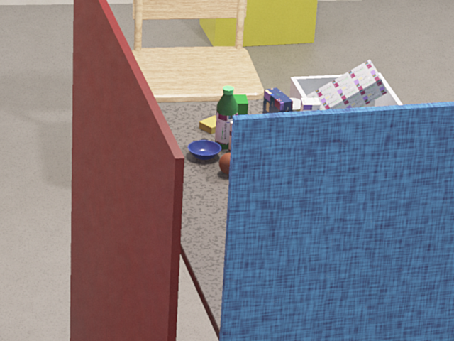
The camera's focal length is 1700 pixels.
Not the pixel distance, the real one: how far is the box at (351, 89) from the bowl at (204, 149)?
1.4 feet

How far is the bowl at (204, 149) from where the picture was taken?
14.9 feet

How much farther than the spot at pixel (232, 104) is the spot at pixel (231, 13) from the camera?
5.7 feet

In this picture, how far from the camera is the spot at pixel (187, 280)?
18.8 feet

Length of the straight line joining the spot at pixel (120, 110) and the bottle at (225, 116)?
1.8 feet

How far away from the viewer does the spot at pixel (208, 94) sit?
19.6 feet

